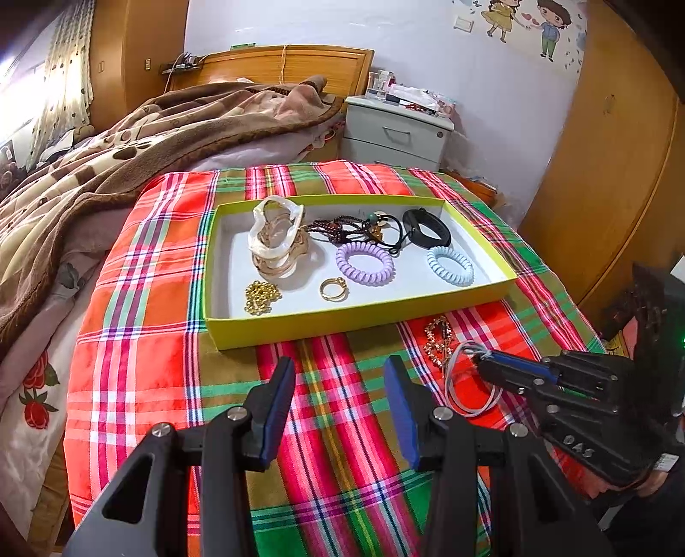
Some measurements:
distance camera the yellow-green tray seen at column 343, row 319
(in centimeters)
I'd estimate 17.9 centimeters.
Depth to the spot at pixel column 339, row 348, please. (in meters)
Approximately 0.188 meters.
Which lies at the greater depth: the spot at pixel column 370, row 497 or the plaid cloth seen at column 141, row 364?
The plaid cloth seen at column 141, row 364 is farther.
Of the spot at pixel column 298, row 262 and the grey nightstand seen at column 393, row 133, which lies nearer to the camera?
the spot at pixel column 298, row 262
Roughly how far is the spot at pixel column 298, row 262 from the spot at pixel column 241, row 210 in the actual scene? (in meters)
I get 0.087 meters.
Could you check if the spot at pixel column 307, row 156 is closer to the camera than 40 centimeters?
no
